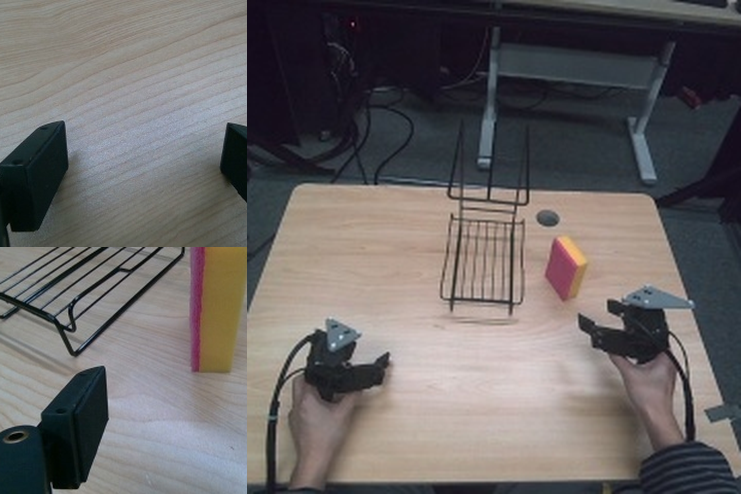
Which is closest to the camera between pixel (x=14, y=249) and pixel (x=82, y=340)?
Pixel (x=82, y=340), I think.
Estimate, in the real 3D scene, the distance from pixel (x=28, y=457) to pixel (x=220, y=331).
Straight line: 5.5 inches.
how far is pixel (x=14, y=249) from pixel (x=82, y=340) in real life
The distance is about 9.3 inches.
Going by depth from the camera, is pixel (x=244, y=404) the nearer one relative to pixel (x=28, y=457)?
No.
